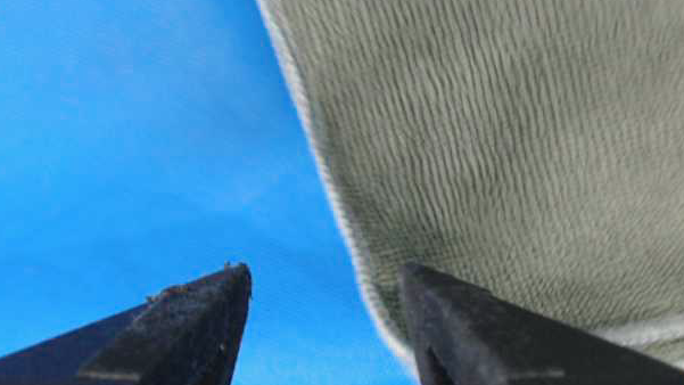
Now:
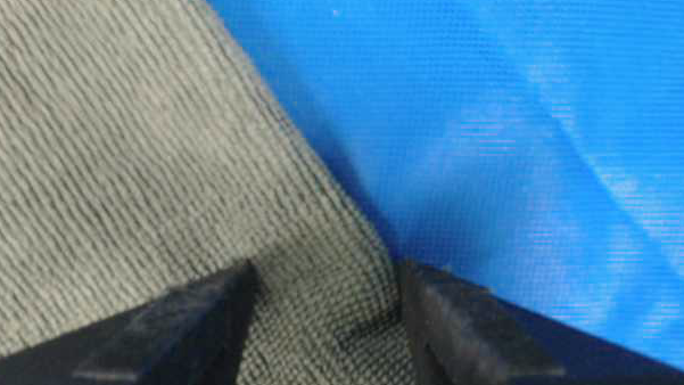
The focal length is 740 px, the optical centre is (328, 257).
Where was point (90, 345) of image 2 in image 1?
on the gripper
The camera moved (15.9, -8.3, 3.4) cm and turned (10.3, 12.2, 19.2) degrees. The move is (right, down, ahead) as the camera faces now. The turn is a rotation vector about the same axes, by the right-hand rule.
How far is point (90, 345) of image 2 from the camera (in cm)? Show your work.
Same point in image 1: it moves with the camera, so can't triangulate
Depth ≈ 10.0 cm
